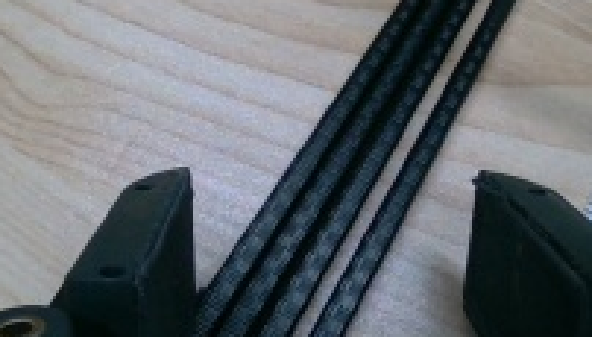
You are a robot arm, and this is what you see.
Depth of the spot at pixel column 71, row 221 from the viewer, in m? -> Roughly 0.113 m.
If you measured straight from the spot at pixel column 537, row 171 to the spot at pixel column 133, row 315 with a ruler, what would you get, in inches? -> Roughly 3.3 in.
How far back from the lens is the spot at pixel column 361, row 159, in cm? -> Roughly 12.1 cm.
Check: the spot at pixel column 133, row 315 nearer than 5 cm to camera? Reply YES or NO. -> NO.
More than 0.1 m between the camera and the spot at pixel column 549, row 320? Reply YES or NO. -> NO.
